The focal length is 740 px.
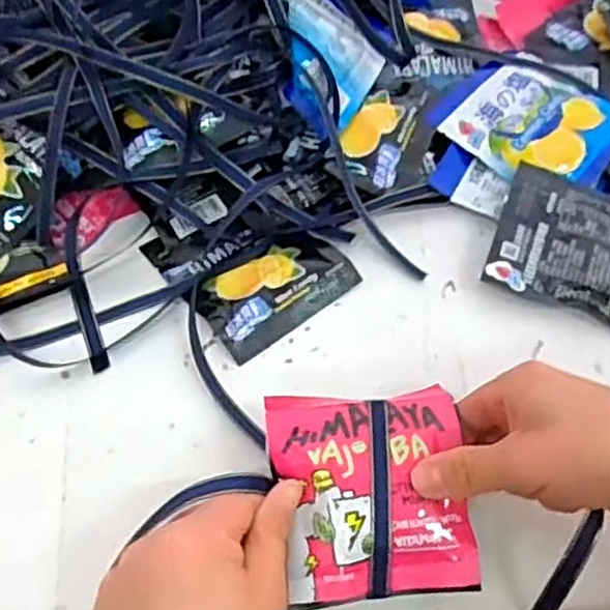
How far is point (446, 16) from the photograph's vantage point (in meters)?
0.528

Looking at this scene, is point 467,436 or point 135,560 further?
point 467,436

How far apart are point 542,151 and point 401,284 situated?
0.124m

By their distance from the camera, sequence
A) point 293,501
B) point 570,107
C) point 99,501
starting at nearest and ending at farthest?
point 293,501 → point 99,501 → point 570,107

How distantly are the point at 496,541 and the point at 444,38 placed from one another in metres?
0.344

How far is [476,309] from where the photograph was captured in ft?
1.379

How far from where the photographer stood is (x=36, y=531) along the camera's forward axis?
36.0cm

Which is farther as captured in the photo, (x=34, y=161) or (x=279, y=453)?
(x=34, y=161)

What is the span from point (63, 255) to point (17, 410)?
100 mm

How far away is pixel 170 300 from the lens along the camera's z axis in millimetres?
430

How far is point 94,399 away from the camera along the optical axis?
0.399m

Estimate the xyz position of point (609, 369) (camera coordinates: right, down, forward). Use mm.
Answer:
(166, 35, 396)

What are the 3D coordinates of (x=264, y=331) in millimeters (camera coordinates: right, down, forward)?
(-22, 15, 411)

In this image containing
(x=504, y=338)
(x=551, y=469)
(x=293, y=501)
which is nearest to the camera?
(x=551, y=469)

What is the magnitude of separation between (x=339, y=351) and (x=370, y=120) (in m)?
0.155

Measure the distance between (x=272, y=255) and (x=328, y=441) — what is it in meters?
0.140

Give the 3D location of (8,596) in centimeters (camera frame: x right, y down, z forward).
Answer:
(-13.9, 13.6, 34.5)

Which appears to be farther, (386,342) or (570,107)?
(570,107)

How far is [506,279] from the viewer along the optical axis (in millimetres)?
414

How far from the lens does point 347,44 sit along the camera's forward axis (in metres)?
0.472

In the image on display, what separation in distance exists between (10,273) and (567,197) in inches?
13.05

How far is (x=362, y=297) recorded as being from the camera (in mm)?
427

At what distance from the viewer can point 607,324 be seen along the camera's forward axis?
0.407 m
